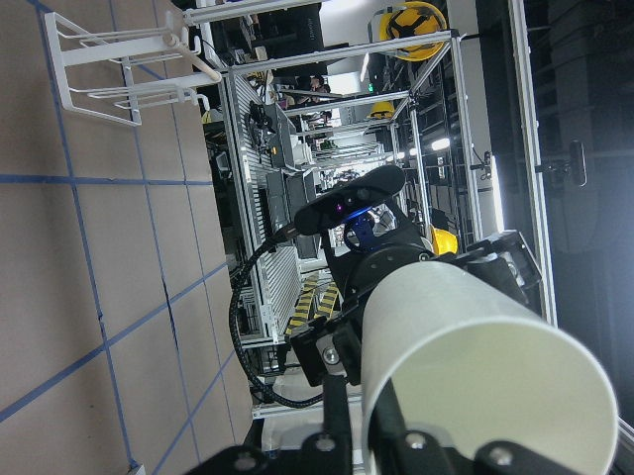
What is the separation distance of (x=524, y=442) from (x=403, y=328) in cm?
7.8

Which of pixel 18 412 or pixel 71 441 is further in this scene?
pixel 71 441

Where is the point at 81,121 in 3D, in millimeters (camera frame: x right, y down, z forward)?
(-356, -177, 687)

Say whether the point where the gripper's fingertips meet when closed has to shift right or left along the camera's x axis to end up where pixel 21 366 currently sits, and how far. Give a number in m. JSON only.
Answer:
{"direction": "left", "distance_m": 0.336}

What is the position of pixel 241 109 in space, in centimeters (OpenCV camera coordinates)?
(-33.3, -55.2, 194.8)

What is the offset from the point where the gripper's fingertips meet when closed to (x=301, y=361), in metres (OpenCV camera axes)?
(-0.022, 0.006, 0.080)

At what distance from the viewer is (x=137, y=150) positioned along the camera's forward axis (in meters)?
0.870

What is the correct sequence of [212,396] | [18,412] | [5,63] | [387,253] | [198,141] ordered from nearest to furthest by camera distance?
[387,253] → [18,412] → [5,63] → [212,396] → [198,141]

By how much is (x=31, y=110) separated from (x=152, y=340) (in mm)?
427

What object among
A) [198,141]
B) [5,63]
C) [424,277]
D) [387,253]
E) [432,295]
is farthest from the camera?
[198,141]

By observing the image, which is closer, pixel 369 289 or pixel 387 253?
pixel 369 289

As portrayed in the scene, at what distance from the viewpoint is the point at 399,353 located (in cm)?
13.2

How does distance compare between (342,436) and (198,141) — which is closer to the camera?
(342,436)

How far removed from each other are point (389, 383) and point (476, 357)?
0.194 feet

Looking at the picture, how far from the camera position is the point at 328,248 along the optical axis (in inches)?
12.77

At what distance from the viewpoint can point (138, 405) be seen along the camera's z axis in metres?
0.739

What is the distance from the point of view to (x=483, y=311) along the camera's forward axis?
13.8 cm

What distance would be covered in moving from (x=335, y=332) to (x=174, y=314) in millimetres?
778

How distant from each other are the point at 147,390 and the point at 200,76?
0.542m

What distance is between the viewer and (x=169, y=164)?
1.034 m

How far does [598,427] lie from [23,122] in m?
0.639

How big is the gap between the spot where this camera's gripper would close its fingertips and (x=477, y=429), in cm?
6.5

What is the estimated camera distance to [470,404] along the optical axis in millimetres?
195

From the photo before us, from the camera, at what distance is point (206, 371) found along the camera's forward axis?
1079 mm

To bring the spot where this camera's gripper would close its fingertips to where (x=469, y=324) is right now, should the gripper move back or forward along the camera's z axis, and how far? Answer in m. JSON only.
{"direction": "back", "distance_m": 0.030}

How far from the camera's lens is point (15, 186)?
52.7 centimetres

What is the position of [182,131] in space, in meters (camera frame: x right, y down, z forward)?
(-0.344, -0.273, 1.155)
